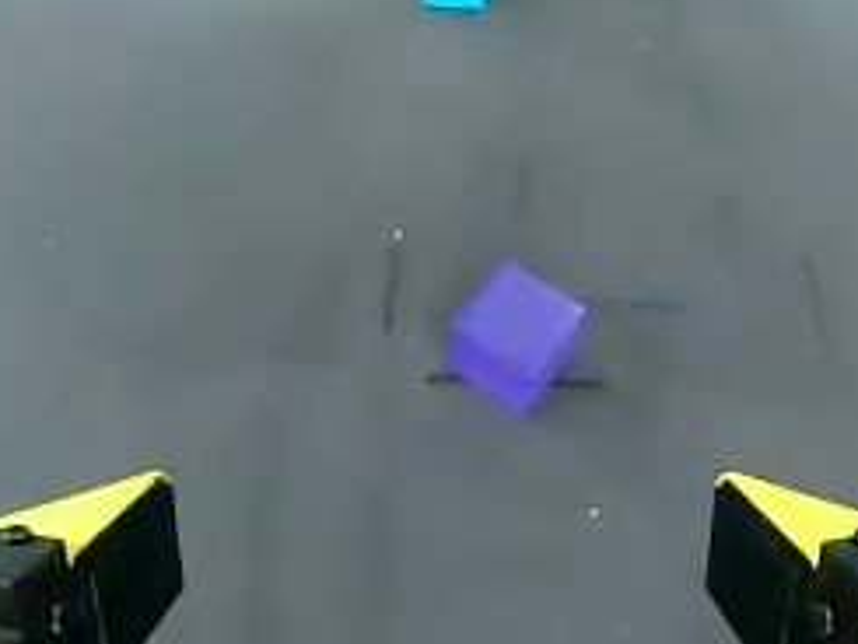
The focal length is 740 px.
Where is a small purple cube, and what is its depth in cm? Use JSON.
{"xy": [513, 337], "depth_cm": 21.2}
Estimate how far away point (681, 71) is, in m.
0.336
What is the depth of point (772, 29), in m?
0.364
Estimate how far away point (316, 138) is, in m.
0.301
